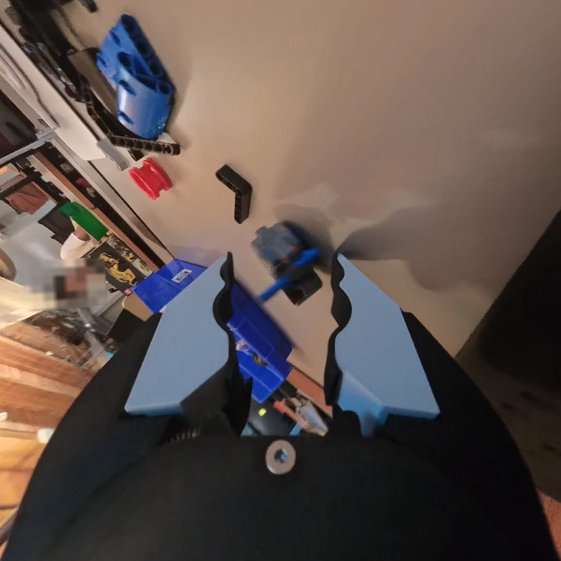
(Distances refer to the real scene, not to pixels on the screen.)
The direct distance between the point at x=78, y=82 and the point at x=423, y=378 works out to 10.6 in.
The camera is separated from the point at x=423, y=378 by 2.7 in.
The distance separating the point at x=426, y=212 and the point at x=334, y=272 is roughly 1.9 in.
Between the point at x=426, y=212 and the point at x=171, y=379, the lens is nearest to the point at x=171, y=379.
